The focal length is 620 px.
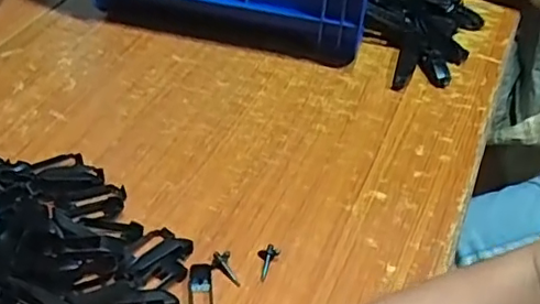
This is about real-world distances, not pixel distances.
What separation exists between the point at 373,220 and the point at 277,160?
0.341 feet

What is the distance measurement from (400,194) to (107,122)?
0.274 meters

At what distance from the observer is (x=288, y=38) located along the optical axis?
0.659 metres

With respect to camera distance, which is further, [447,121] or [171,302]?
[447,121]

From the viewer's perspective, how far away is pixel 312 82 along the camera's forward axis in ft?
2.092

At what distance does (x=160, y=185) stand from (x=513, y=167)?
1.608 feet

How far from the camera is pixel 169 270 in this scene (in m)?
0.457

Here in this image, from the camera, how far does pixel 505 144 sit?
78.7cm

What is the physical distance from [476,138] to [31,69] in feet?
1.462

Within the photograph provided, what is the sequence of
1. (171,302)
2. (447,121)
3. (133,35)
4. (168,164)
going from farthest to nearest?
(133,35)
(447,121)
(168,164)
(171,302)

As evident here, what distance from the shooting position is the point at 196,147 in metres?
0.563

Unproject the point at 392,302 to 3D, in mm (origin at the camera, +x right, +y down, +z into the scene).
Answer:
(68, 83, 344)

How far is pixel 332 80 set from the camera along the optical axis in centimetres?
64.3

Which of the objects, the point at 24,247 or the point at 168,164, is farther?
the point at 168,164

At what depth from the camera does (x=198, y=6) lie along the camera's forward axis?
65.8cm

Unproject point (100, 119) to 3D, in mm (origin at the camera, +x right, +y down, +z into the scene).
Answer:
(-158, -30, 576)

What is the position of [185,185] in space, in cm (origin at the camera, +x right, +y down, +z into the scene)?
(-7.2, 2.9, 52.9)

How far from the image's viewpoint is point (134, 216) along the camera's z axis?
50.0 centimetres

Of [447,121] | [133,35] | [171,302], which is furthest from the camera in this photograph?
[133,35]

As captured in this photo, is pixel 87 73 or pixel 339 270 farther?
pixel 87 73

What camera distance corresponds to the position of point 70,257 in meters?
0.446

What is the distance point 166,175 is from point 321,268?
0.517 feet

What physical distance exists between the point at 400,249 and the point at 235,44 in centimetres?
30.6
